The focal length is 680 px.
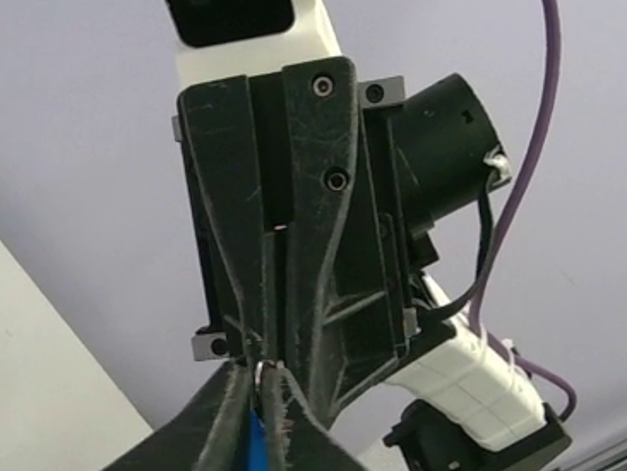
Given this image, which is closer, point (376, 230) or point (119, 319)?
point (376, 230)

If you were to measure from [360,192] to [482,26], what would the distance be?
25.29 inches

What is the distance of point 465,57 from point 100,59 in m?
0.44

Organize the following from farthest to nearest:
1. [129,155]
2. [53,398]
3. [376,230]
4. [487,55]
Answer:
[129,155] → [487,55] → [53,398] → [376,230]

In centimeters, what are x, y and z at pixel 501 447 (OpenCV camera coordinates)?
(14.5, 16.5, 51.6)

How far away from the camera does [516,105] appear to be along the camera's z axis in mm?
809

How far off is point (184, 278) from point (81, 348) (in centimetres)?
16.1

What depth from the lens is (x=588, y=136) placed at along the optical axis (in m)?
0.81

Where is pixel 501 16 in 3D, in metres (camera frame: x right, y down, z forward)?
(0.210, -0.245, 0.796)

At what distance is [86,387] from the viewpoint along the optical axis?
0.81 metres

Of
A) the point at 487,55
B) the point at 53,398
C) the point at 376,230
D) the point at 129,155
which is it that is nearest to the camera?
the point at 376,230

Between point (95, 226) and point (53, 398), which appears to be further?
point (95, 226)

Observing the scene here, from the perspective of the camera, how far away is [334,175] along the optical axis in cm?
20.3

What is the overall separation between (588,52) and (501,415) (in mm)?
488

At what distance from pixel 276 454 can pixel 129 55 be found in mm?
823

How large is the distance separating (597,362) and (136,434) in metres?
0.59

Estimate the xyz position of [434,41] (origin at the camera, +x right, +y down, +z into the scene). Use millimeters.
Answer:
(138, -221, 806)

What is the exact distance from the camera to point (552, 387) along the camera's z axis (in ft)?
2.78

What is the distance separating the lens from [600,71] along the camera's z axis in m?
0.80

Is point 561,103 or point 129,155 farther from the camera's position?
point 129,155

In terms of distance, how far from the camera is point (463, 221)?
836 millimetres

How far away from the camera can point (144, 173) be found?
2.837 feet

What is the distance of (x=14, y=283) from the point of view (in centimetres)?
81.4
